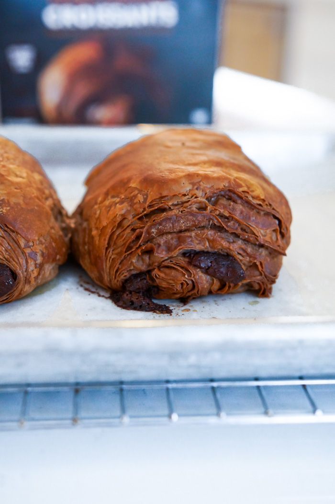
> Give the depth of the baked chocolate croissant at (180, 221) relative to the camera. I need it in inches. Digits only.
12.0
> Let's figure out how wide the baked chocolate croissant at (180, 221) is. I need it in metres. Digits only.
0.085
